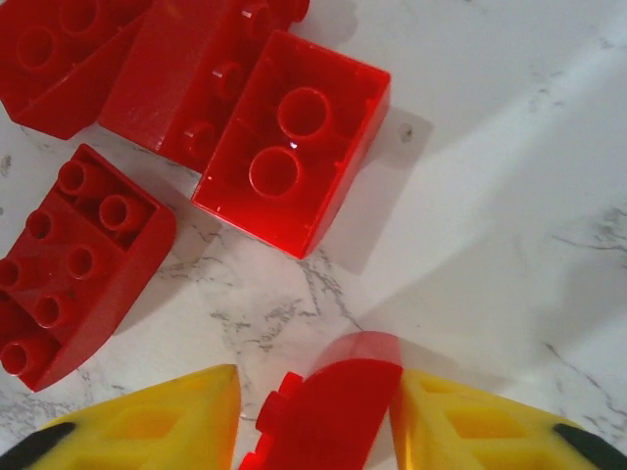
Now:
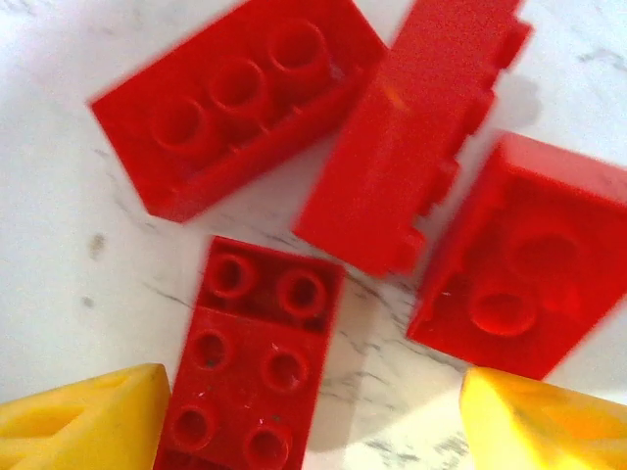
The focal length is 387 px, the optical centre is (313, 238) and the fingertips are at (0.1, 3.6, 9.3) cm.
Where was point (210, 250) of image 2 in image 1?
[73, 156]
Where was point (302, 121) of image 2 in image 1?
[120, 38]
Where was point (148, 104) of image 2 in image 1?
[13, 33]
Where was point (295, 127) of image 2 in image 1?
[114, 43]
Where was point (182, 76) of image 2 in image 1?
[37, 9]
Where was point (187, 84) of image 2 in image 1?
[43, 15]
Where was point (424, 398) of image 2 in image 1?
[257, 278]
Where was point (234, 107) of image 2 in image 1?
[77, 32]
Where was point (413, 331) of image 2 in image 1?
[196, 199]
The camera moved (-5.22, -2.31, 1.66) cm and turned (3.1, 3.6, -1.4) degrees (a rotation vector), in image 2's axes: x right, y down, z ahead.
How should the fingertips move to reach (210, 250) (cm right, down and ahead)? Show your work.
Same point in image 1: (73, 156)
Lens distortion: small
With the camera's turn undone = (73, 156) rotated by (-3.1, -3.6, 1.4) degrees = (43, 168)
Disparity in x = 43 - 210 = -167 px
Pixels from centre = 43 - 313 = -270 px
Depth = (focal length * move right - pixels from centre * move ahead) / disparity = (387 * (-5.22) - (-270) * 1.66) / (-167) = (-2020.14 - (-448.2)) / (-167) = -1571.94 / (-167) = 9.4 cm
Right of the camera = (x - centre x) * depth / focal length = (210 - 313) * 9.4 / 387 = -2.5 cm
Down from the camera = (y - centre y) * depth / focal length = (250 - 238) * 9.4 / 387 = 0.3 cm
From the fingertips = (right, down, depth) - fingertips = (-2.5, 0.3, 9.4) - (0.1, 3.6, 9.3) = (-2.6, -3.3, 0.1) cm
Between the fingers? no
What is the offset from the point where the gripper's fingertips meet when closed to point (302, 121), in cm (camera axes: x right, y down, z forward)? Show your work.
Same point in image 1: (120, 38)
Lens distortion: small
With the camera's turn undone = (120, 38) rotated by (-3.1, -3.6, 1.4) degrees = (99, 53)
Disparity in x = 99 - 302 = -203 px
Pixels from centre = 99 - 313 = -214 px
Depth = (focal length * move right - pixels from centre * move ahead) / disparity = (387 * (-5.22) - (-214) * 1.66) / (-203) = (-2020.14 - (-355.24)) / (-203) = -1664.9 / (-203) = 8.2 cm
Right of the camera = (x - centre x) * depth / focal length = (302 - 313) * 8.2 / 387 = -0.2 cm
Down from the camera = (y - centre y) * depth / focal length = (121 - 238) * 8.2 / 387 = -2.5 cm
From the fingertips = (right, down, depth) - fingertips = (-0.2, -2.5, 8.2) - (0.1, 3.6, 9.3) = (-0.3, -6.1, -1.1) cm
Between the fingers? no
